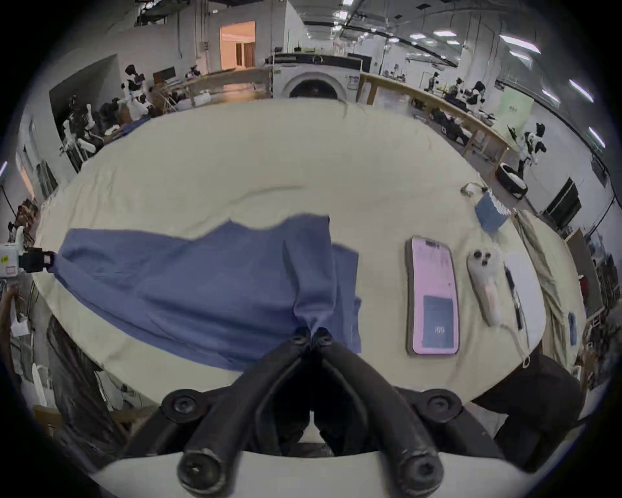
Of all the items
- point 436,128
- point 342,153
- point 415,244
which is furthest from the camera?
point 436,128

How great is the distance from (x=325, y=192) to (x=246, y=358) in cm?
25.6

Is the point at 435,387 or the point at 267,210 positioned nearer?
the point at 435,387

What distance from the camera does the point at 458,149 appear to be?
2.34m

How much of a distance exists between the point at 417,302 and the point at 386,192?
198 millimetres

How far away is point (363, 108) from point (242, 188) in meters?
0.73

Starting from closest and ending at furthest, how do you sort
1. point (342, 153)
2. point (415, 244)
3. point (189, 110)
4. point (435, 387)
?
1. point (435, 387)
2. point (415, 244)
3. point (342, 153)
4. point (189, 110)

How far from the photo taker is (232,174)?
0.30 meters

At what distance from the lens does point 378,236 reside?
0.799 feet

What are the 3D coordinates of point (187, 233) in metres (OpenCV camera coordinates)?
(-0.174, -0.022, 0.221)

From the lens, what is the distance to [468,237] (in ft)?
0.88

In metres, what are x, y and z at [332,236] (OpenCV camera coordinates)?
(0.028, -0.016, 0.237)

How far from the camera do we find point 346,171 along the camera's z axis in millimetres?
323

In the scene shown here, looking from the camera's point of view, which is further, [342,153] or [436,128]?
[436,128]

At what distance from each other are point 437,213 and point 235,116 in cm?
68.3

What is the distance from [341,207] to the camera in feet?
0.88

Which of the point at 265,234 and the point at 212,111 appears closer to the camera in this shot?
the point at 265,234

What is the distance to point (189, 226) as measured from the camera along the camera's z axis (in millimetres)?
229

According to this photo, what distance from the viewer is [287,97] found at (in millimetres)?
1005

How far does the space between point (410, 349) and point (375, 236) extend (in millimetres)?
152

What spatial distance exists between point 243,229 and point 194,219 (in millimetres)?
89

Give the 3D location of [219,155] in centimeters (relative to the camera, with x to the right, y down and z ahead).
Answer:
(-20.0, -20.4, 33.8)

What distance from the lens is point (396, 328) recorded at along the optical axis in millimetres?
177
